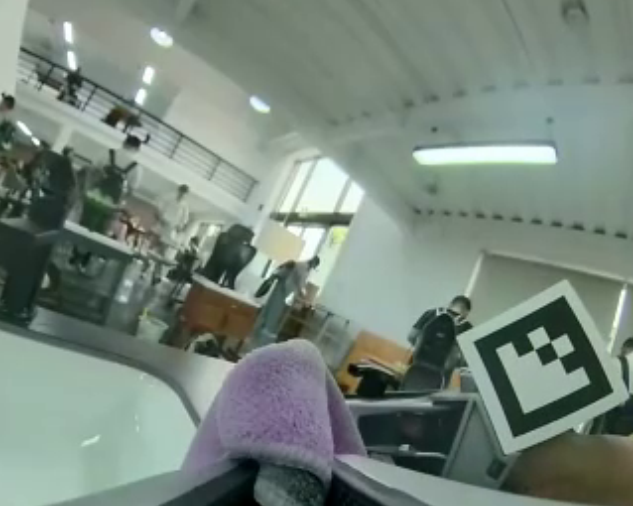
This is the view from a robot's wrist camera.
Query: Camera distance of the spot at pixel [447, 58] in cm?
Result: Depth: 204cm.
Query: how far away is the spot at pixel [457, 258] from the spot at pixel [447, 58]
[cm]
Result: 260cm
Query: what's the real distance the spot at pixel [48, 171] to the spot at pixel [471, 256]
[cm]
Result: Approximately 427cm.
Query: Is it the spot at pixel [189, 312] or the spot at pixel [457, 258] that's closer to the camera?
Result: Pretty sure it's the spot at pixel [189, 312].
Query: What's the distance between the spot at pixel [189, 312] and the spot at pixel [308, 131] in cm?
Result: My estimate is 230cm.
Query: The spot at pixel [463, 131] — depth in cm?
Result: I'd estimate 262cm.
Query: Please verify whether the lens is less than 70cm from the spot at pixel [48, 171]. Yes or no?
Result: yes
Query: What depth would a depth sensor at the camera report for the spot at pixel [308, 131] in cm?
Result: Roughly 332cm from the viewpoint.
